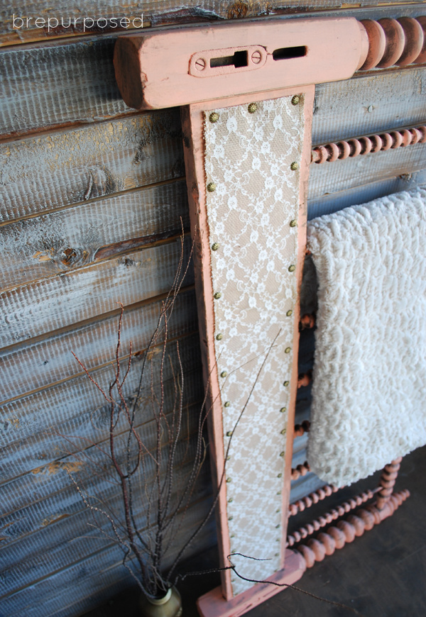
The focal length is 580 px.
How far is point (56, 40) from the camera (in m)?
0.719
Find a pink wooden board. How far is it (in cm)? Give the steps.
Pixel: (211, 324)
Edges: (239, 97), (243, 590)
Apparent size = sqrt((243 - 239)^2 + (590 - 97)^2) = 493 px
True size: about 76.4 cm
Depth = focal length * true size / apparent size = 580 * 76.4 / 493 = 89.9 cm
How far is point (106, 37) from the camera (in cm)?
73.8
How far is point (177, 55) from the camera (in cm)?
69.2
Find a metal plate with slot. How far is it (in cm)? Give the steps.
Pixel: (227, 61)
Edges: (189, 67), (267, 55)
Apparent size = sqrt((267 - 189)^2 + (67 - 55)^2) = 79 px
True size: about 9.8 cm
Depth = focal length * true size / apparent size = 580 * 9.8 / 79 = 71.9 cm
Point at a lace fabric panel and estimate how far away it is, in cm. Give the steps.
Pixel: (254, 309)
Edges: (250, 586), (258, 103)
Apparent size = sqrt((258 - 250)^2 + (586 - 103)^2) = 483 px
True size: about 76.7 cm
Depth = focal length * true size / apparent size = 580 * 76.7 / 483 = 92.1 cm
